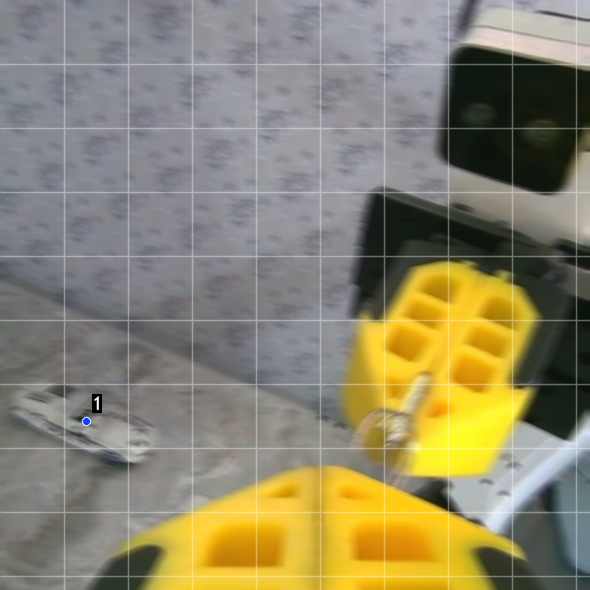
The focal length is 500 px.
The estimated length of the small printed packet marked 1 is 161 millimetres.
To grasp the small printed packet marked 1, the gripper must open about 59 millimetres.
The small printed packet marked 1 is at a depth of 539 millimetres.
